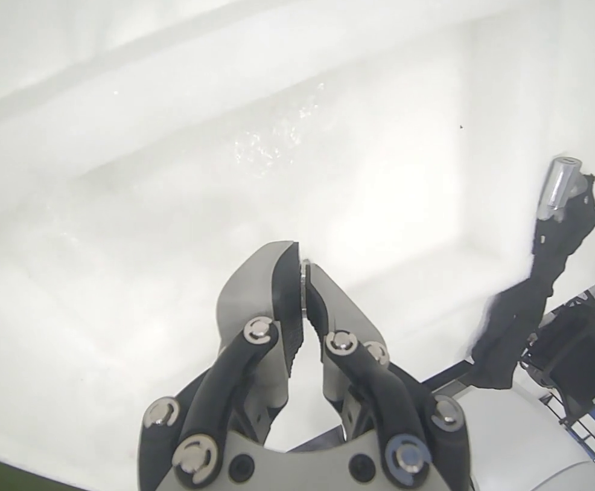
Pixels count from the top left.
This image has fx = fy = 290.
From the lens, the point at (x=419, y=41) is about 143 millimetres away.
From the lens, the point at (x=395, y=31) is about 136 millimetres away.
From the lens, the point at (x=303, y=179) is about 162 millimetres away.
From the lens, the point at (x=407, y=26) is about 136 millimetres away.
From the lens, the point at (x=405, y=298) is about 242 millimetres away.
